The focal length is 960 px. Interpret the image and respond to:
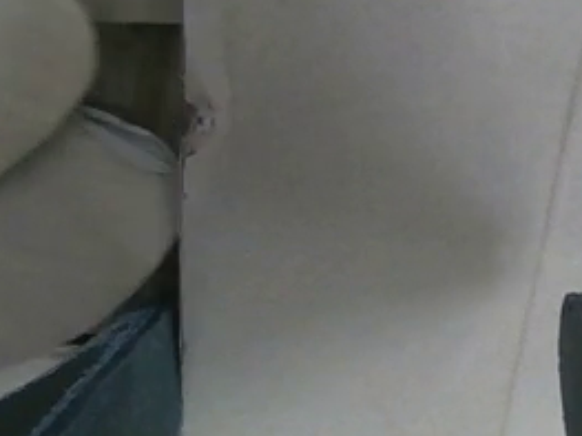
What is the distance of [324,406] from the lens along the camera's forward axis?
0.155 meters

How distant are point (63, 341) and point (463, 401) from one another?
0.070 meters

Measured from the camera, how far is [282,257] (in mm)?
140

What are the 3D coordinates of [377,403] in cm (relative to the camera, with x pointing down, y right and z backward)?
(3.1, 1.5, -15.9)

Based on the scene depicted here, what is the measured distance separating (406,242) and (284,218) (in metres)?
0.021

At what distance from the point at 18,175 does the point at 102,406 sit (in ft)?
0.118

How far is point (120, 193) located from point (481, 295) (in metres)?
0.061

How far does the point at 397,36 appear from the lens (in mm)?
130

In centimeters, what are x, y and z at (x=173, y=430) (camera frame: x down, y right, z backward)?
(3.0, -1.6, -14.0)

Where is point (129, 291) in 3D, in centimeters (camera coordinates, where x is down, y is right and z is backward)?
(1.0, -2.2, -13.4)

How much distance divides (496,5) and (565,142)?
0.089ft

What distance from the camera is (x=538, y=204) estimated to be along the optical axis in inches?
5.93

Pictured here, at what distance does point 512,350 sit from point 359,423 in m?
0.029

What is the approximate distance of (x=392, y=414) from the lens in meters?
0.161

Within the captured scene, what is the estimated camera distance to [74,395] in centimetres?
10.5

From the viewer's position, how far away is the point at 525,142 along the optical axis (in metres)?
0.144

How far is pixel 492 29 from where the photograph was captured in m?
0.134

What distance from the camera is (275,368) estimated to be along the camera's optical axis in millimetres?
149
